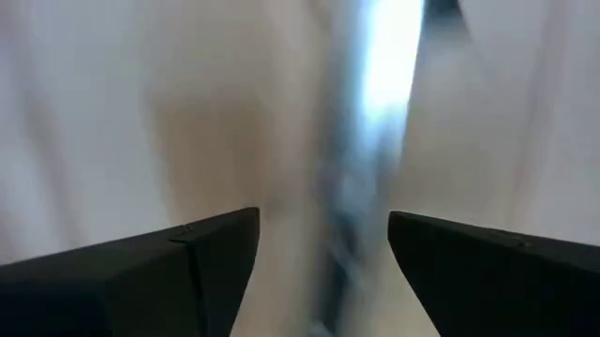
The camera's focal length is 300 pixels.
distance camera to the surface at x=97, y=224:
11.5cm.
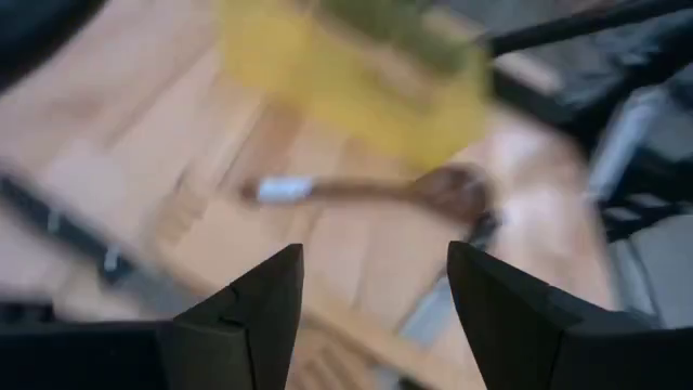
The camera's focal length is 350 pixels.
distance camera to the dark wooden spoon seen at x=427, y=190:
33.1cm.
